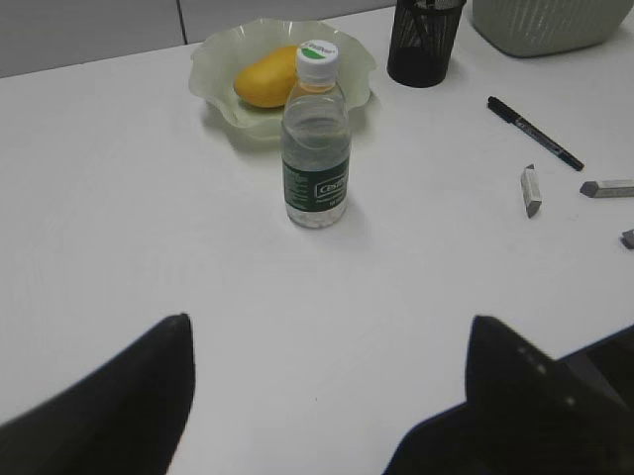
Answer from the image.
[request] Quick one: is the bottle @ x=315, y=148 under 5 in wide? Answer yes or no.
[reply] Yes.
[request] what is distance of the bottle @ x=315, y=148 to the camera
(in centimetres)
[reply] 37.8 cm.
